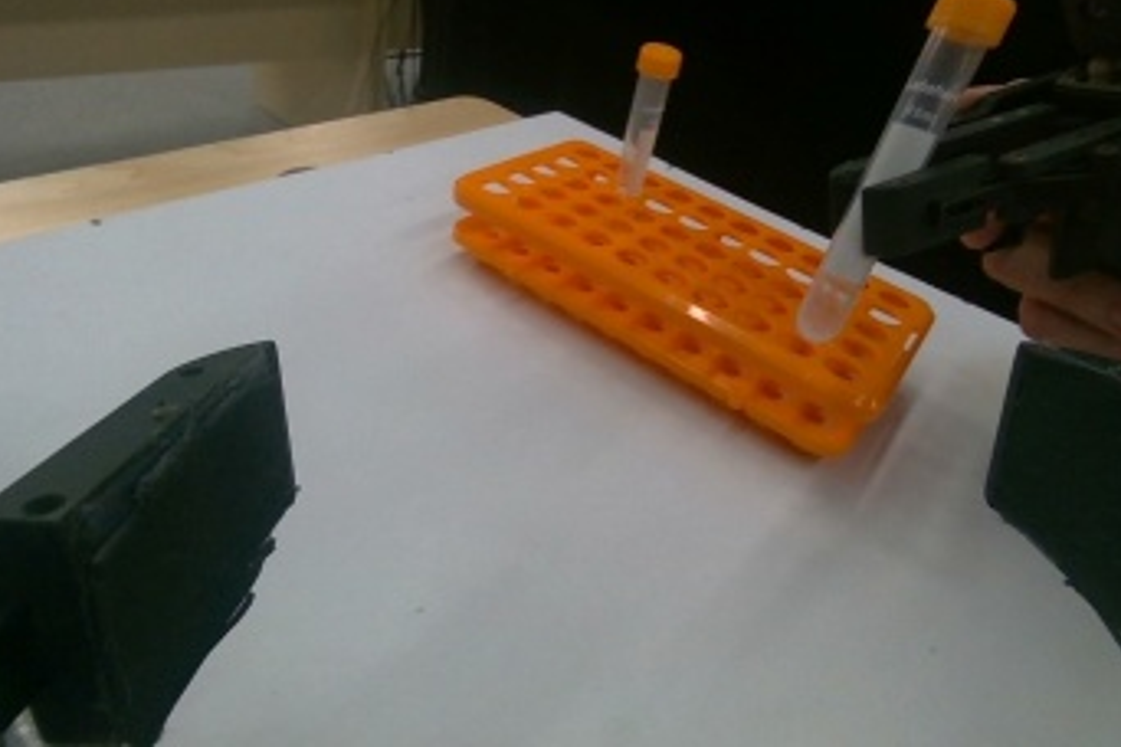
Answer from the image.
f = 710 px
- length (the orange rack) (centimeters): 24
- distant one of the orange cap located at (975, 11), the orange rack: orange rack
